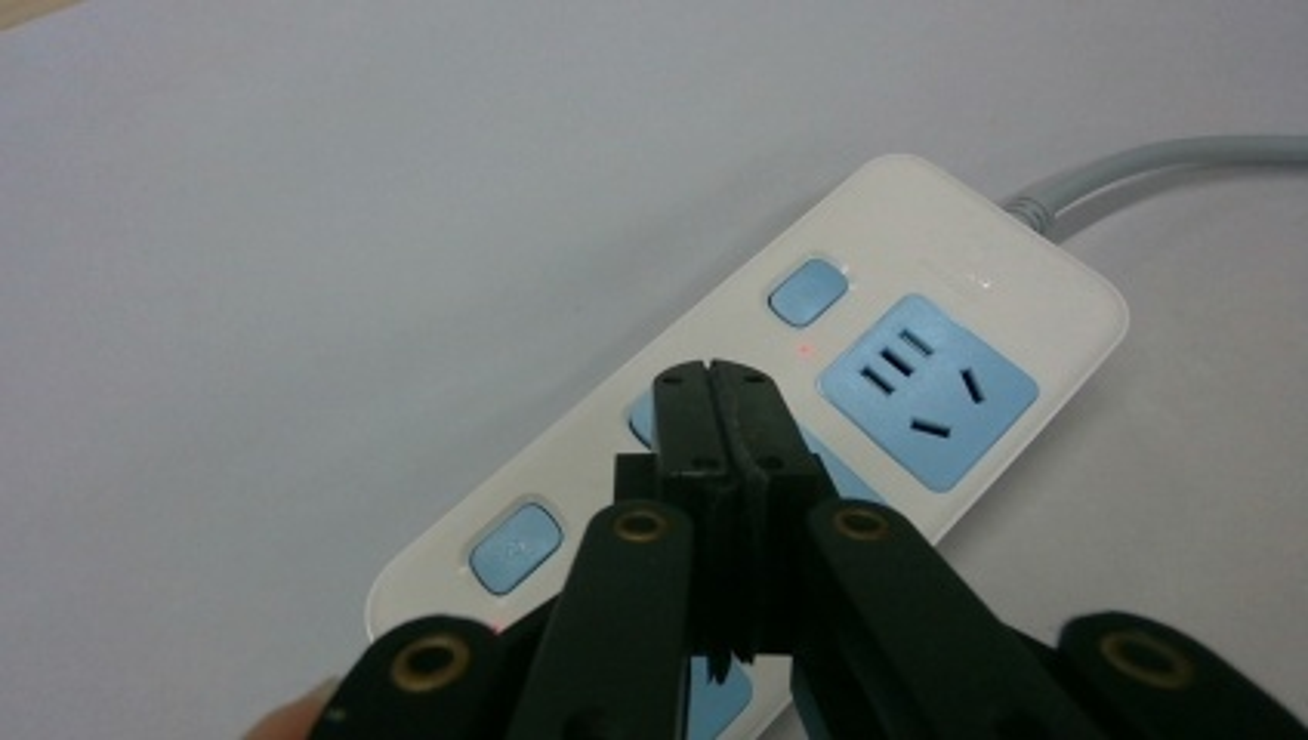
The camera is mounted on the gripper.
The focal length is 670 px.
Operator: To remove the strip at (957,291) from the shot by discarding one half, right or left, which half goes?
A) left B) right
Robot: B)
Operator: To remove the strip at (957,291) from the shot by discarding one half, left or right, which half goes?
A) right B) left
Robot: A)
Operator: To slip past the blue socket at (927,386) without contact, should the gripper travel along the right or left part of the frame?
A) right B) left
Robot: B)
Operator: Could the robot's hand more easily wrap fully around the blue socket at (927,386) than around the blue switch at (809,288)?
A) no B) yes
Robot: A)
Operator: If someone looks at this photo as it is, which side, right or left, should they search for the blue socket at (927,386)?
A) right B) left
Robot: A)
